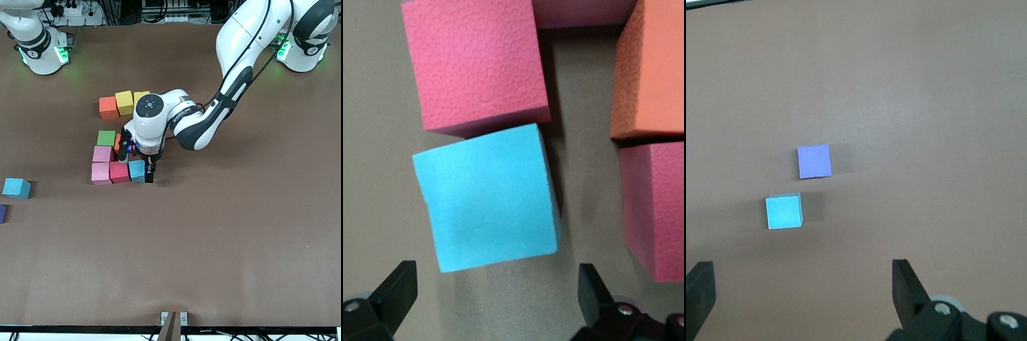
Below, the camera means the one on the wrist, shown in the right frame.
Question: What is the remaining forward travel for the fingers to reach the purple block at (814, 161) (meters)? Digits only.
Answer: 0.403

